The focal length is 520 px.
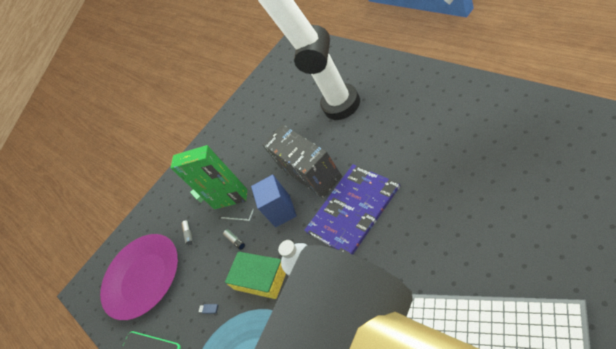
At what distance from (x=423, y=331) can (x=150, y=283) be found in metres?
1.00

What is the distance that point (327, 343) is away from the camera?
1.130ft

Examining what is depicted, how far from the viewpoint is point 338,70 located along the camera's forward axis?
1388 millimetres

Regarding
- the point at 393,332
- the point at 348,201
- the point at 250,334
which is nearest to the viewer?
the point at 393,332

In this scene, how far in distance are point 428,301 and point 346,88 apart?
57.1 cm

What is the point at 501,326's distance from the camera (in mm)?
843

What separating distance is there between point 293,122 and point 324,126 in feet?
0.32

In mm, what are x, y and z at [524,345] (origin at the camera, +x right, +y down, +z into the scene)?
(342, 268, 814)

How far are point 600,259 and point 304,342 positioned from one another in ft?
2.31

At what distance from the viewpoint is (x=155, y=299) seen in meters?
1.18

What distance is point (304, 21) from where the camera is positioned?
109.1 centimetres

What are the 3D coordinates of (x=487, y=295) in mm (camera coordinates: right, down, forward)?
(311, 210, 897)

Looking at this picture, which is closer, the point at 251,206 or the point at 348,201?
the point at 348,201

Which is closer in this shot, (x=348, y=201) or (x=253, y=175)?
(x=348, y=201)

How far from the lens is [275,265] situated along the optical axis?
1.06 m

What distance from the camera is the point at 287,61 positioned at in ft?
4.92

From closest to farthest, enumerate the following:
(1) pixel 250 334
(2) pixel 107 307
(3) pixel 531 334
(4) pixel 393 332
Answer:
1. (4) pixel 393 332
2. (3) pixel 531 334
3. (1) pixel 250 334
4. (2) pixel 107 307

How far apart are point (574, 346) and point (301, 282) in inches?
23.93

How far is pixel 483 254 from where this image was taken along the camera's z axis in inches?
37.02

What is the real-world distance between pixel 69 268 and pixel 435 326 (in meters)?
2.27

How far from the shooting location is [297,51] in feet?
3.69

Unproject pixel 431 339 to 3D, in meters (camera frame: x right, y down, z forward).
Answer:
(0.081, 0.109, 0.339)

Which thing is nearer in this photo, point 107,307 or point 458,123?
point 458,123
